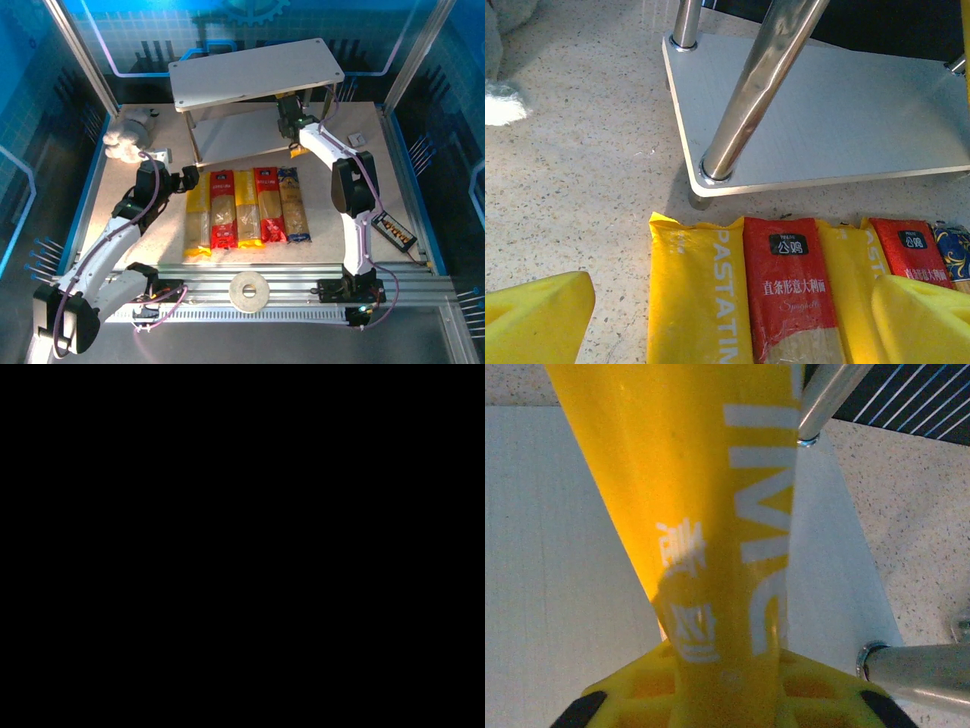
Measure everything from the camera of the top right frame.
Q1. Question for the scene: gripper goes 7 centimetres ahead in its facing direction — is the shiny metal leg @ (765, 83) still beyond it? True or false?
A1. True

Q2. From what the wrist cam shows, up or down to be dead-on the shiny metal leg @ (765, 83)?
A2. Up

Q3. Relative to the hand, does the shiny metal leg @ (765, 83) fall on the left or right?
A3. Right

